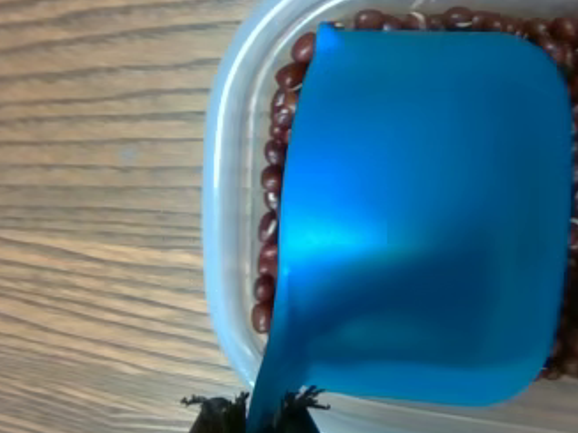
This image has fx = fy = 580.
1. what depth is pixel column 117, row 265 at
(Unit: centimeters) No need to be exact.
22 centimeters.
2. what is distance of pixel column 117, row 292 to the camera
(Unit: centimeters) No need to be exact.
23 centimeters.
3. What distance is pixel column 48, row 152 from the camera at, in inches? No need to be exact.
9 inches.
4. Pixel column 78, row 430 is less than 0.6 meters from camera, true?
Yes.
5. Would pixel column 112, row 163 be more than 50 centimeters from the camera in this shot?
No.
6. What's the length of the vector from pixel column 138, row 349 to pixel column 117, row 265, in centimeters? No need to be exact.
4 centimeters.
